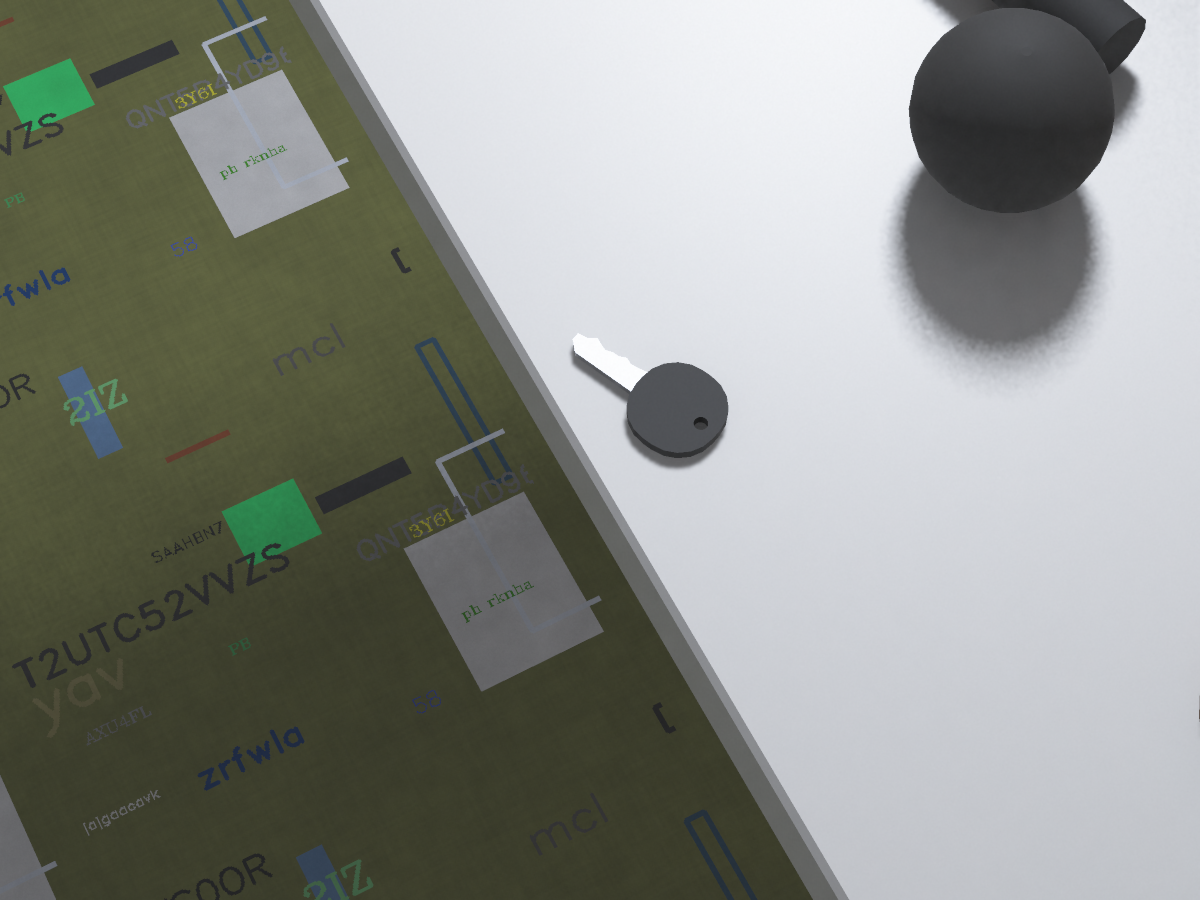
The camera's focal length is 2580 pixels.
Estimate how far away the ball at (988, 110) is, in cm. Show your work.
True size: about 5.6 cm
Edge pixels: (909, 110), (1114, 110)
Size in pixels = 1114 - 909 = 205 px
Depth = focal length * true size / size in pixels = 2580 * 5.6 / 205 = 70.5 cm
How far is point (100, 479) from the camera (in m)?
1.653
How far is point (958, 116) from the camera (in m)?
0.699
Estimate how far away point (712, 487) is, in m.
0.700
